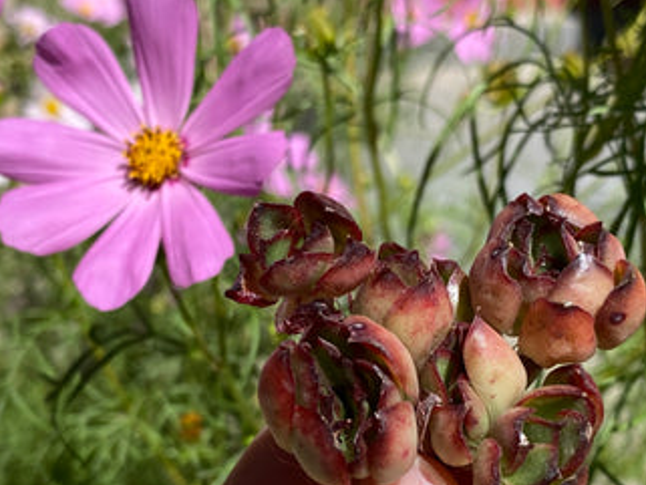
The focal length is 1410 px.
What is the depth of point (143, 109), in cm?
30.2
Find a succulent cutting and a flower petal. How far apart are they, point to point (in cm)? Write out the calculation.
Succulent cutting: pixel (441, 349), depth: about 21.2 cm
Flower petal: pixel (47, 151), depth: about 28.7 cm
Gap in the image plane: about 8.7 cm
Depth gap = 28.7 - 21.2 = 7.5 cm
Distance = sqrt(gap in the image plane^2 + depth gap^2) = sqrt(8.7^2 + 7.5^2) = 11.5 cm
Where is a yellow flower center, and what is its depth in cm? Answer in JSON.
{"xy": [153, 157], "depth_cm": 29.4}
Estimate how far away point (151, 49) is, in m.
0.29
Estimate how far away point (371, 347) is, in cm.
20.2
